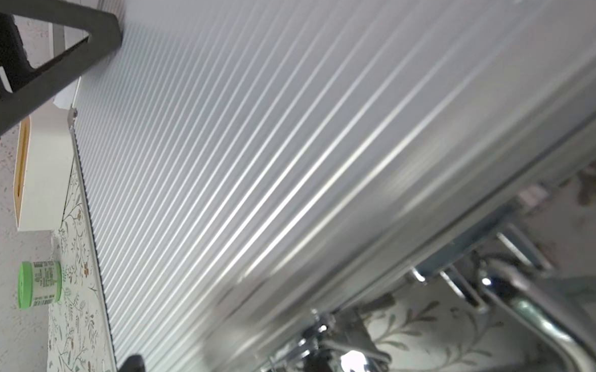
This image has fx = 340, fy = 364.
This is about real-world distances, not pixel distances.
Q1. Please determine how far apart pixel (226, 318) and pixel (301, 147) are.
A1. 5.4 cm

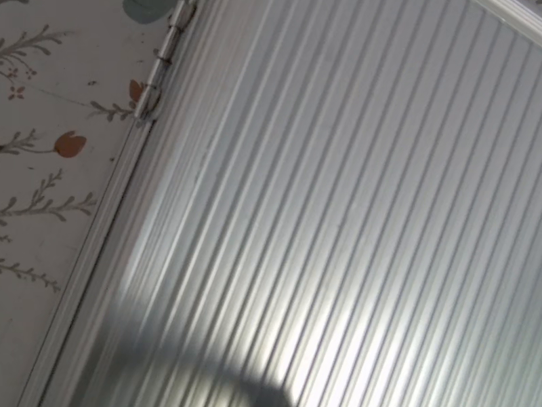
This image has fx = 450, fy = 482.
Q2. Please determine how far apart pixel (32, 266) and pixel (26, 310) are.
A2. 1.3 cm

